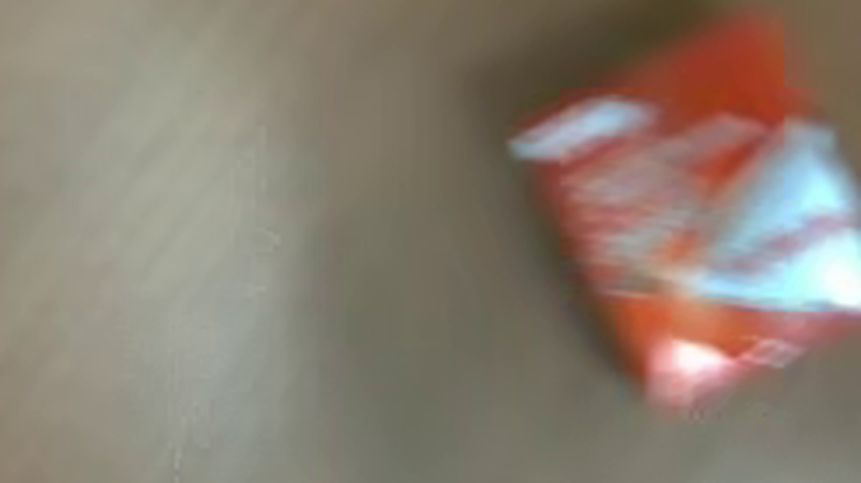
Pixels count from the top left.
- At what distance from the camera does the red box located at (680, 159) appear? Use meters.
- About 0.291 meters
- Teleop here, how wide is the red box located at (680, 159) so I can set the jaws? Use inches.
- About 2.8 inches
